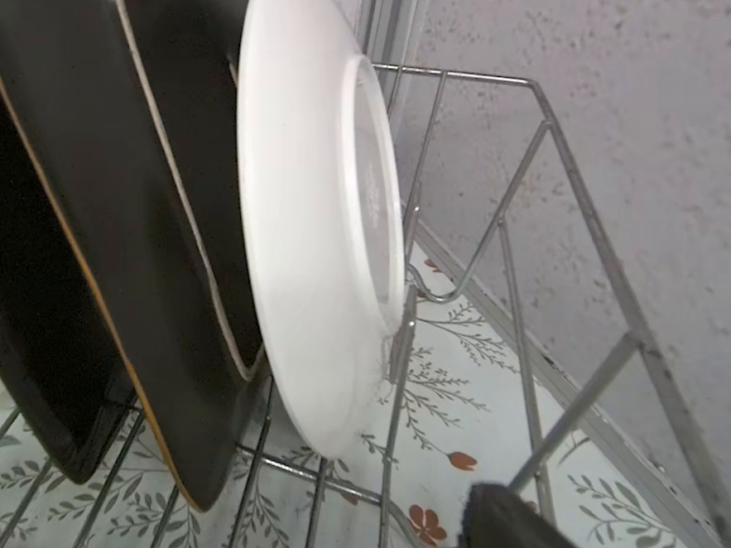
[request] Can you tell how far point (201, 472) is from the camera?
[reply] 18.3 cm
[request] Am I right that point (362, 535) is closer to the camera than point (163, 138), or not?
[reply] no
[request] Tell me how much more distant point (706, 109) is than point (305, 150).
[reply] 17.3 cm
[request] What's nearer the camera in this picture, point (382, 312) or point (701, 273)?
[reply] point (382, 312)
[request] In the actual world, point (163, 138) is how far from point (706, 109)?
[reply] 28.3 cm
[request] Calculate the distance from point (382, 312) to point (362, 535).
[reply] 11.0 cm
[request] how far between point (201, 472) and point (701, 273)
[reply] 27.5 cm
